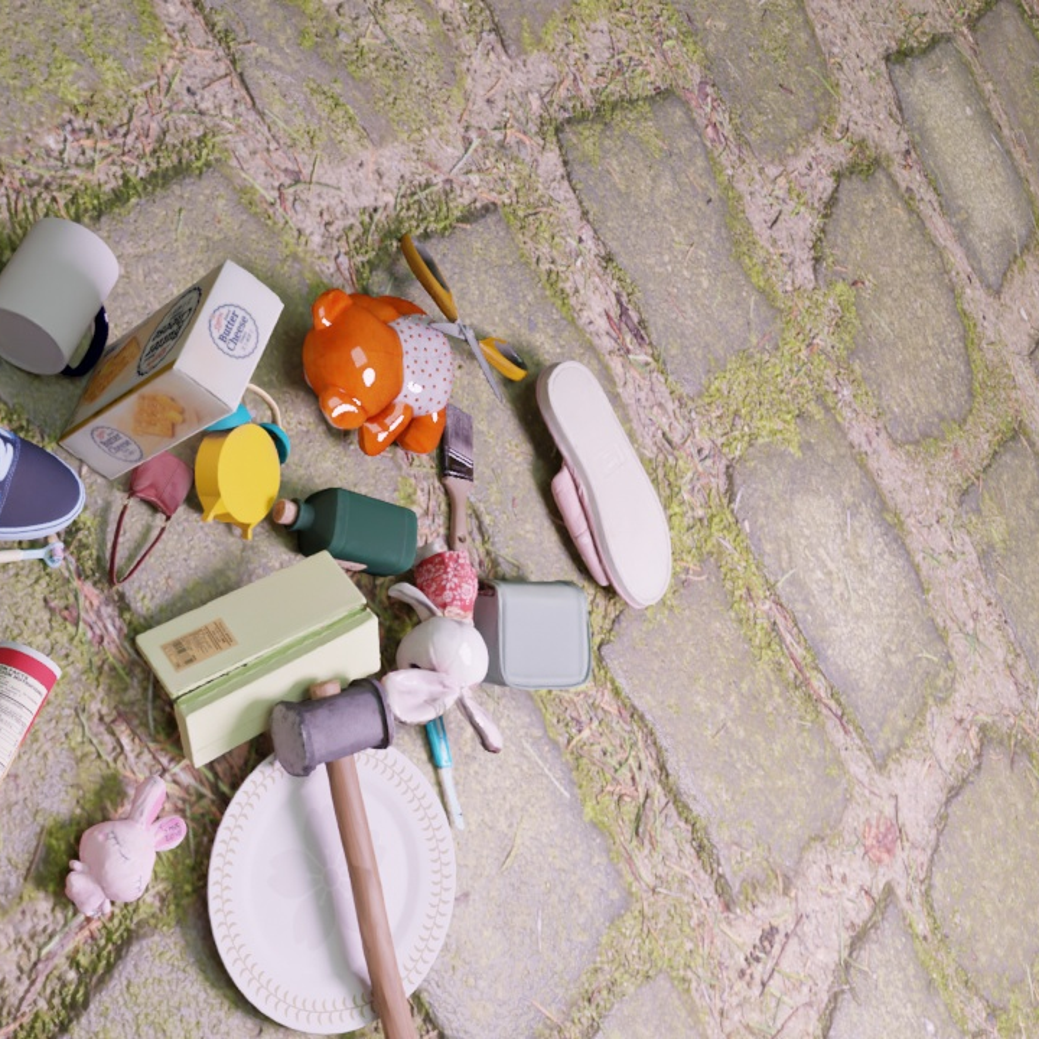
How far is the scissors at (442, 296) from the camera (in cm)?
130.4
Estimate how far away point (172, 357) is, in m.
0.990
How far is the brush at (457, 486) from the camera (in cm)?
130.3
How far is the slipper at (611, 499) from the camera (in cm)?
138.7
